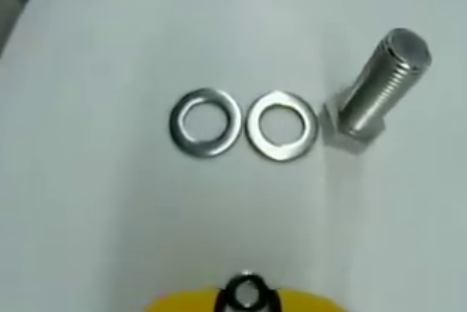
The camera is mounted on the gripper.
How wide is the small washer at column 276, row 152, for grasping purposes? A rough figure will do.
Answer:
3 cm
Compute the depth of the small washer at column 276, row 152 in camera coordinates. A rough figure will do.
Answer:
14 cm
